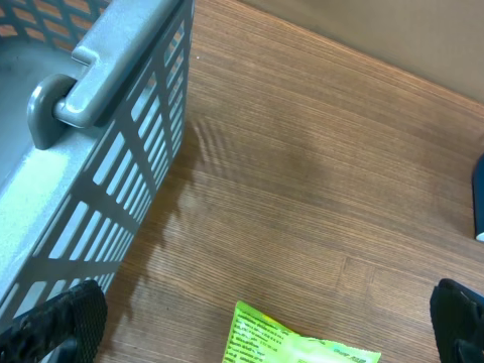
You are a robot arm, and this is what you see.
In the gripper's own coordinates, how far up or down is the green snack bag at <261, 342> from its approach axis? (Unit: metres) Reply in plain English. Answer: The gripper's vertical error to the green snack bag at <261, 342>, expressed in its own frame, is 0.199 m down.
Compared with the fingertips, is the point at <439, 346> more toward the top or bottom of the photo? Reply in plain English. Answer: The point at <439, 346> is nearer the bottom of the photo than the fingertips.
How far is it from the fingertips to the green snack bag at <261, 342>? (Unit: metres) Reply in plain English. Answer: The straight-line distance between the gripper tips and the green snack bag at <261, 342> is 0.243 m.
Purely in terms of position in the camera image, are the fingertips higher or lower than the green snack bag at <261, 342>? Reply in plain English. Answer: The fingertips are higher in the camera image.
